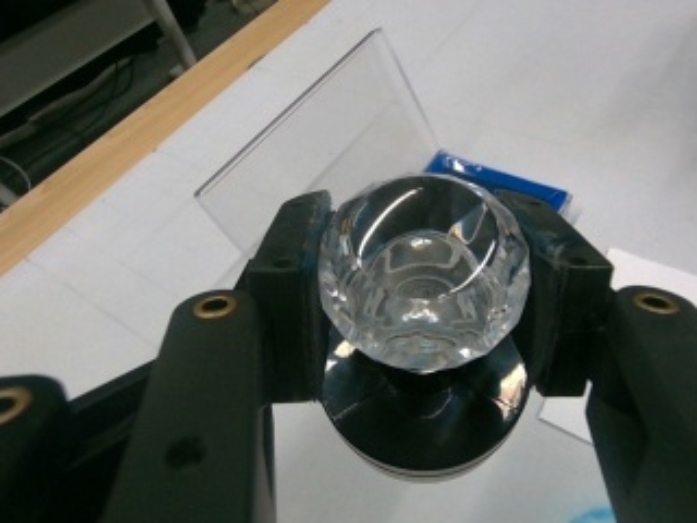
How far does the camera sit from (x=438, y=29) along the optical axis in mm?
413

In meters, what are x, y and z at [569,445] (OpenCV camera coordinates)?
(0.095, 0.079, 0.195)

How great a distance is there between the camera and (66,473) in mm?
65

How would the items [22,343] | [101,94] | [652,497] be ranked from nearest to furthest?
[652,497] < [22,343] < [101,94]

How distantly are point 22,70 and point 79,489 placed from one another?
70.15 inches

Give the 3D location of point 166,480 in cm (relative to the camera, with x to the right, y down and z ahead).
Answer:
(-1.9, 2.3, 5.0)

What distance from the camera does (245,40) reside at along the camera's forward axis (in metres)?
0.502

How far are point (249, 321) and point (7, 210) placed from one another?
0.436 m

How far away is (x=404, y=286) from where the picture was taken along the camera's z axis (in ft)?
0.305

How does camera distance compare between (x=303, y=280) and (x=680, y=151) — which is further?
(x=680, y=151)

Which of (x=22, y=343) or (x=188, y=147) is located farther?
(x=188, y=147)

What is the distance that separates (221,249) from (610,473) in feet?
0.888

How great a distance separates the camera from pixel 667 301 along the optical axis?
74 mm

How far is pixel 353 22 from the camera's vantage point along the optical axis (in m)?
0.448

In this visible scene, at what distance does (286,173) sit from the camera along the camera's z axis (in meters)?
0.232

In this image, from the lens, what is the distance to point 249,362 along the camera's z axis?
0.067 m

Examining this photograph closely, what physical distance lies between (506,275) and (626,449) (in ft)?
0.119
